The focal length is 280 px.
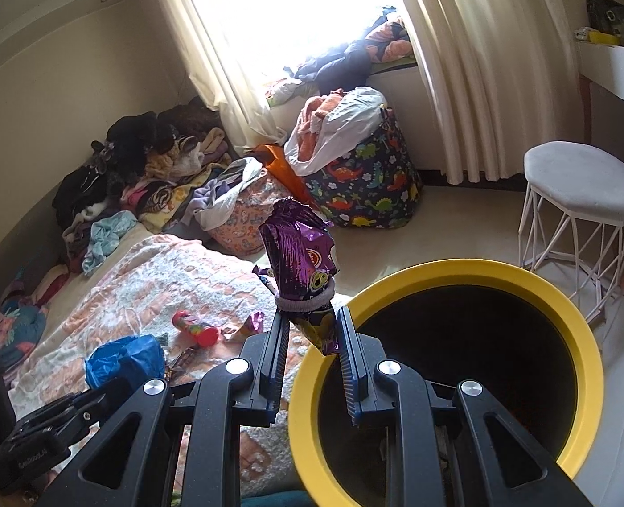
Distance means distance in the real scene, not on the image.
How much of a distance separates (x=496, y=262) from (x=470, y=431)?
9.39 inches

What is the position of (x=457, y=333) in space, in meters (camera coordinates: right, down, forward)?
(0.165, 0.091, 0.270)

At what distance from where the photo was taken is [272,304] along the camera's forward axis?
0.362 metres

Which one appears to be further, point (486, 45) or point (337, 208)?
point (337, 208)

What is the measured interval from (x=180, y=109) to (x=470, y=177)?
6.358 ft

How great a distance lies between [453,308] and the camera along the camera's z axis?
263mm

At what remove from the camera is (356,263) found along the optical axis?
3.745 feet

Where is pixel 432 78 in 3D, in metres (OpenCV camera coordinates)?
(0.459, -0.664, 0.813)

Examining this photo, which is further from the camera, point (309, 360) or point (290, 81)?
point (290, 81)

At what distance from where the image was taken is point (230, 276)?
0.455m

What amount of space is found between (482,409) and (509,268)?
22.6 centimetres

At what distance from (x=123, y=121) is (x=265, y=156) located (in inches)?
44.09

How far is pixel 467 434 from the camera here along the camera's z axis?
0.050 m

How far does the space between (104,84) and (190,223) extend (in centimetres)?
178.4

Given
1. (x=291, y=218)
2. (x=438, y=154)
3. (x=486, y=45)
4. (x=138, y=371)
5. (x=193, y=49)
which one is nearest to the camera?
(x=291, y=218)

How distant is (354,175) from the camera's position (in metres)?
1.056

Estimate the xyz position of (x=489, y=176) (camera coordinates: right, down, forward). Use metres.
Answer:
(0.761, -0.326, 0.959)

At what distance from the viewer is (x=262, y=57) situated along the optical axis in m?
1.647

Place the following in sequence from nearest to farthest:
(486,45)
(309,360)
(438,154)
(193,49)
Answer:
(309,360)
(486,45)
(438,154)
(193,49)

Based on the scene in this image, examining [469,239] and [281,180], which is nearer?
[469,239]

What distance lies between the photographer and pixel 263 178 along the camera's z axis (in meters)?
1.496

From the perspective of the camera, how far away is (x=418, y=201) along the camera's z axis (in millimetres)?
1266

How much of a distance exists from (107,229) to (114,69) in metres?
1.782
